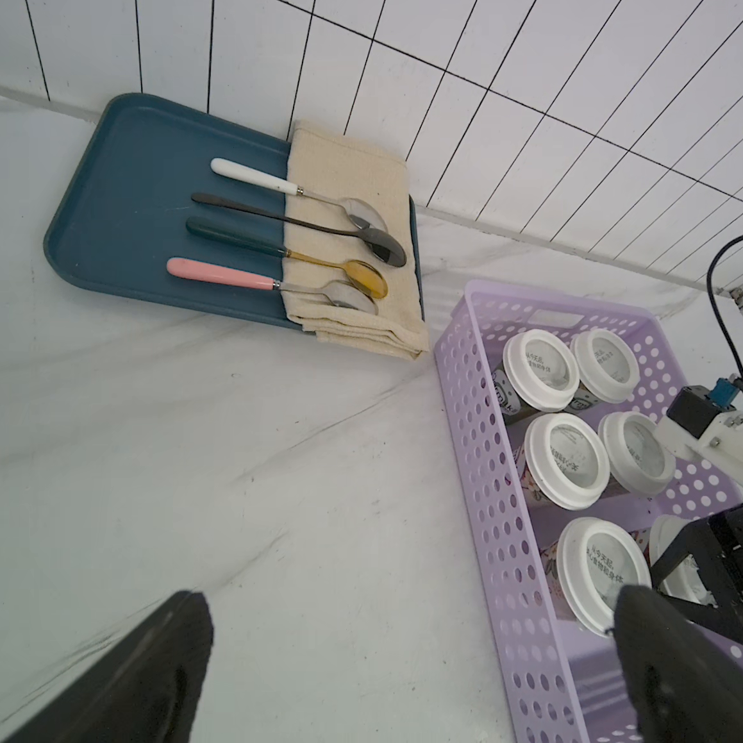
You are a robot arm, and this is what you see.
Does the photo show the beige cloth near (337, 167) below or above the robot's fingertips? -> The beige cloth near (337, 167) appears above the robot's fingertips in the photo.
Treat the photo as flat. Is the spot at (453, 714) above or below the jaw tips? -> The spot at (453, 714) appears below the jaw tips in the photo.
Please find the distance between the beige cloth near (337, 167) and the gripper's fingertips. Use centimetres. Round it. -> Estimated at 45 cm.
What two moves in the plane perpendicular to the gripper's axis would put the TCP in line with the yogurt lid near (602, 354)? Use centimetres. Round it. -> Shift 20 cm right and 10 cm down.
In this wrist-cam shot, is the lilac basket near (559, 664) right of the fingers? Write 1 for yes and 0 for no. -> 1
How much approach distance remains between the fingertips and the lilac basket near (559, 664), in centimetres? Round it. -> 9 cm in the pointing direction.
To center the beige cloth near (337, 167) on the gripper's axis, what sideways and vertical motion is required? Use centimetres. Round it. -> Shift 6 cm left and 5 cm up.
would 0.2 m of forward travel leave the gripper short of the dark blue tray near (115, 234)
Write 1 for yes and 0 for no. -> 1
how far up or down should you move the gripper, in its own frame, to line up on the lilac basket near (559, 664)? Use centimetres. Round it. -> Move the gripper 18 cm down.
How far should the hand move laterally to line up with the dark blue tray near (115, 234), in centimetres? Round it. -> Around 23 cm left.
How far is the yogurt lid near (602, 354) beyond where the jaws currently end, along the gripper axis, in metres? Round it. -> It's 0.31 m.
